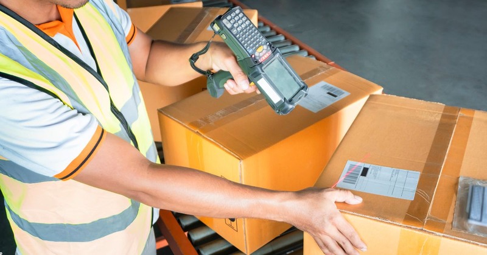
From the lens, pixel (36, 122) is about 101cm away.
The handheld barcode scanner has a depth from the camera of 124cm.
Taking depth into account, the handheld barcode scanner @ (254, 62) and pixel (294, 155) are 21cm apart.
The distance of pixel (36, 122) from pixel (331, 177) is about 48cm.
